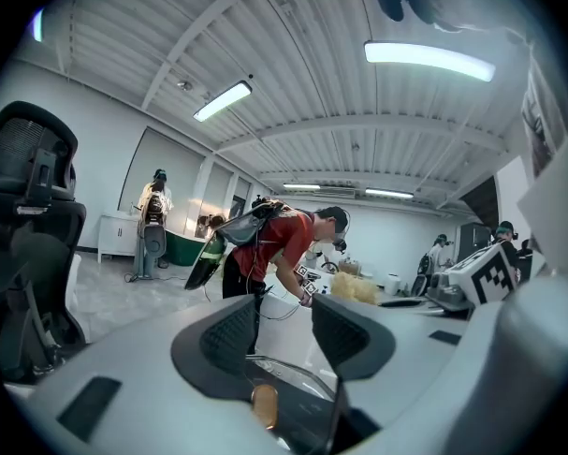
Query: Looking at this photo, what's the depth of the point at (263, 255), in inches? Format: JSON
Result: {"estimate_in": 30.0}
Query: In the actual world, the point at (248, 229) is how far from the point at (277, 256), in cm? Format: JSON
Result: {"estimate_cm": 22.5}
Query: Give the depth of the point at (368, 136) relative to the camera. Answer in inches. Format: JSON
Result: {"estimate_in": 75.0}
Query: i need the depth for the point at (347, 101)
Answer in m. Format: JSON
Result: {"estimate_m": 1.397}
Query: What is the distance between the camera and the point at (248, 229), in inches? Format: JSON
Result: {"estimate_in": 29.9}
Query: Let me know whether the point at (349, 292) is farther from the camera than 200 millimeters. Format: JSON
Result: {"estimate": false}
